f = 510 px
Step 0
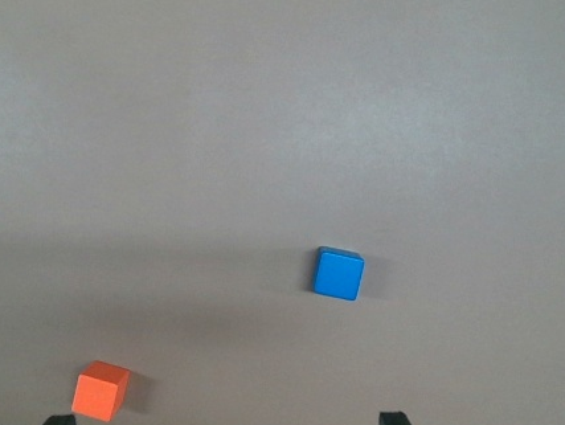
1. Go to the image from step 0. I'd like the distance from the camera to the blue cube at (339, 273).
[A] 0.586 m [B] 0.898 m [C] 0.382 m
A
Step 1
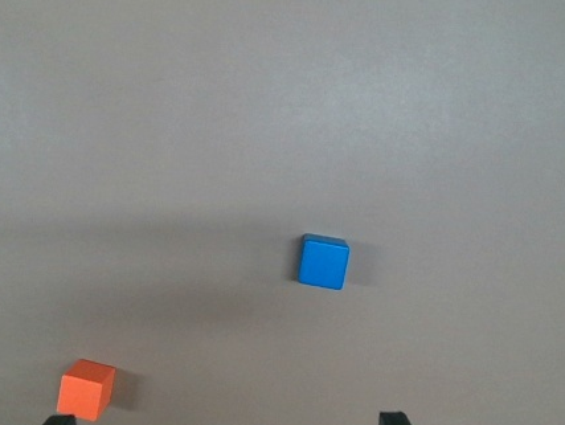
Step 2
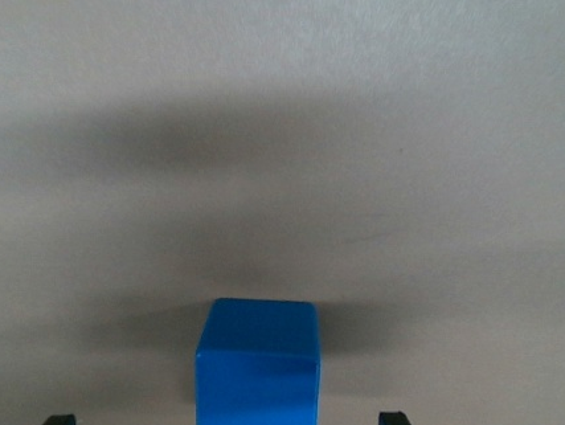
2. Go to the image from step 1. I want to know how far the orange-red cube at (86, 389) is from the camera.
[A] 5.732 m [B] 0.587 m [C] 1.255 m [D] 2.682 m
B
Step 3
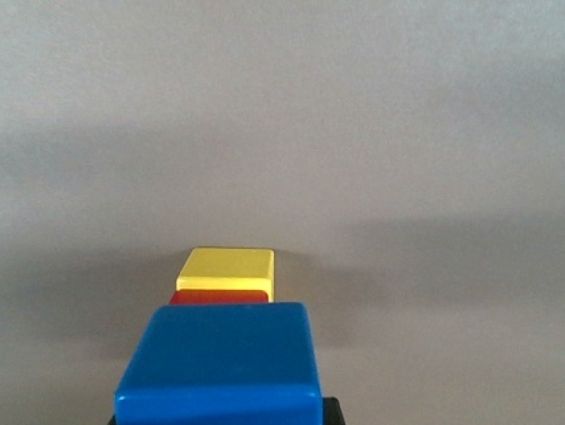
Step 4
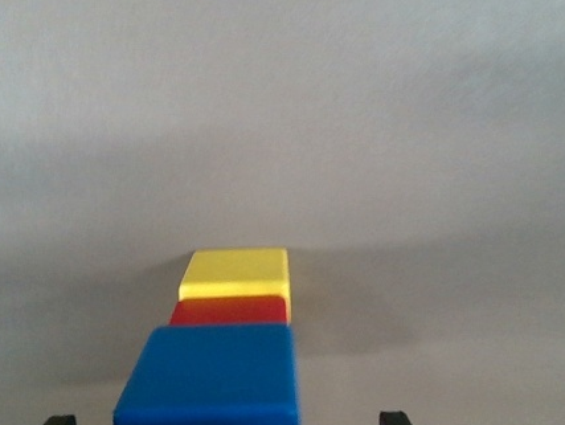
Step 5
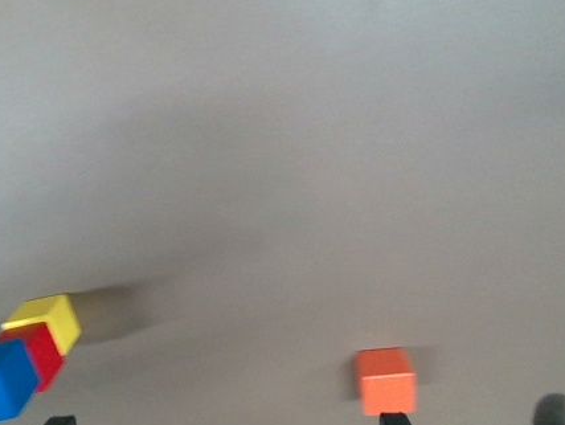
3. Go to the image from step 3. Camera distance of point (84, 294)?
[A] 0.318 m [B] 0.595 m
A
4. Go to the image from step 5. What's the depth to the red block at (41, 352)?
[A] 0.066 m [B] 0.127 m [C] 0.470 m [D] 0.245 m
C
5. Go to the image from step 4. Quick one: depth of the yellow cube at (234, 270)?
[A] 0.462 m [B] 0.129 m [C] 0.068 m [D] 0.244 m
D
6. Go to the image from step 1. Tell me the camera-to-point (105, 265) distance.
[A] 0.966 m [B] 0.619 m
B
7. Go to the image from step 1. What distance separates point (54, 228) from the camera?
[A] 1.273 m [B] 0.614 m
B
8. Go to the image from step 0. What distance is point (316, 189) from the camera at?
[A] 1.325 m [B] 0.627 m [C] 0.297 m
B
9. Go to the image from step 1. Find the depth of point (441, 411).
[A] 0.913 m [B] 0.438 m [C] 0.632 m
C
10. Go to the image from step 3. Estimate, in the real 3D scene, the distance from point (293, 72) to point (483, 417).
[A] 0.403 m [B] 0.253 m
B
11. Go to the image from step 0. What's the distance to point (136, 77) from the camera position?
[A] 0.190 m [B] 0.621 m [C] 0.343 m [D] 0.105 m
B
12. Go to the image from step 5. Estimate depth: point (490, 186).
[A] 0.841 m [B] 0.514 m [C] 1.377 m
B
